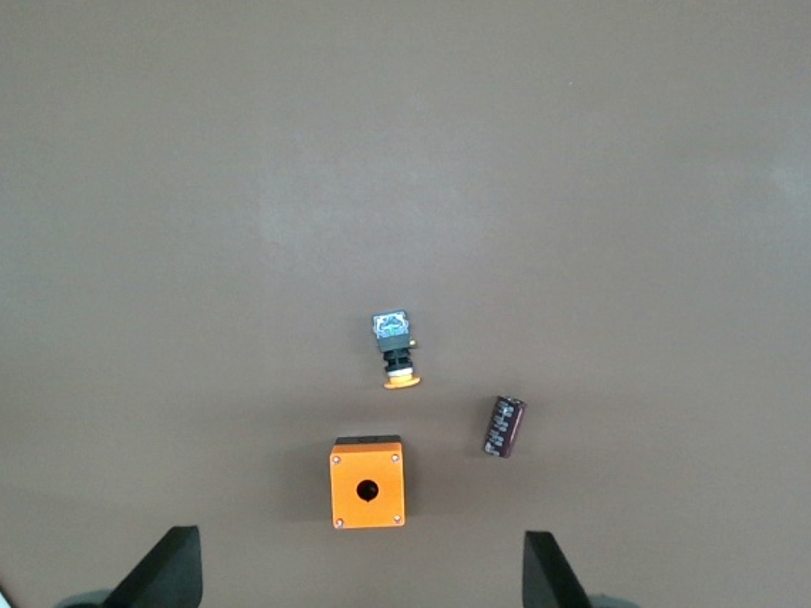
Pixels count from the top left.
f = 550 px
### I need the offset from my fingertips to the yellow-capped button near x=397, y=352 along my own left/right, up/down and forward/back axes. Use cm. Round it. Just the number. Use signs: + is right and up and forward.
1, 0, 41

